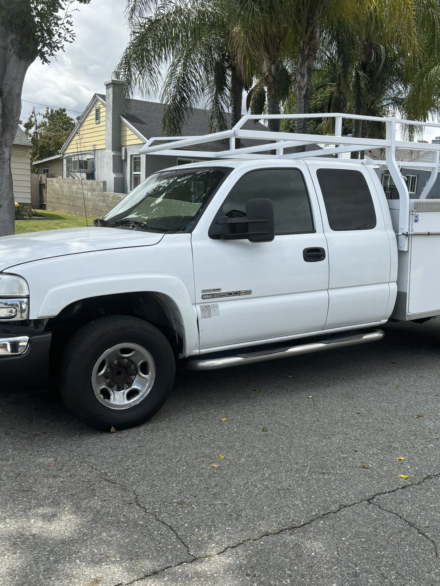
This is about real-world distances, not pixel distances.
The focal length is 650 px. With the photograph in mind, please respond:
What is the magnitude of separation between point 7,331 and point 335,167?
10.9 feet

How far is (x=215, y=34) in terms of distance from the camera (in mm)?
16154

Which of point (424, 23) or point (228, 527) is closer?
point (228, 527)

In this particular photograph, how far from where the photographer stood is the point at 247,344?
5.41m

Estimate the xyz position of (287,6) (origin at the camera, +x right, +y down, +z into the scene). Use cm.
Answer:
(134, -566, 1313)

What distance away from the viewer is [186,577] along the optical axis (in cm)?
302

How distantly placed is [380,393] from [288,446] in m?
1.57

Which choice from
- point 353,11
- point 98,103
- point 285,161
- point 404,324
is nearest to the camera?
point 285,161

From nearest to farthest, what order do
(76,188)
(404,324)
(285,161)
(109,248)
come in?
(109,248), (285,161), (404,324), (76,188)

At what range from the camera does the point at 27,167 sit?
25.2 m

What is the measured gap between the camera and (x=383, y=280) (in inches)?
242

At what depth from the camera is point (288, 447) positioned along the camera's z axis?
4563 millimetres

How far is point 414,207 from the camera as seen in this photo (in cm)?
618

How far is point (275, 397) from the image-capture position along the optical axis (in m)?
5.65

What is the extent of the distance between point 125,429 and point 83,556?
5.40 feet

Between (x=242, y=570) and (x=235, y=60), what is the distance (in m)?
14.9

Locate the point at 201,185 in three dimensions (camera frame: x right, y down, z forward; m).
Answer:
(-0.15, -0.90, 5.52)

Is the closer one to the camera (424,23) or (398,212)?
(398,212)

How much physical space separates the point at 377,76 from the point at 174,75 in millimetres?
7079

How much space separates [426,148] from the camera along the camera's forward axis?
21.7 ft

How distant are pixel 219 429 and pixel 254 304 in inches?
42.4

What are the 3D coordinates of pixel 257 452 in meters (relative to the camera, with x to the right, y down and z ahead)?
(0.26, 1.11, 4.48)

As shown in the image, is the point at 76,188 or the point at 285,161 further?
the point at 76,188
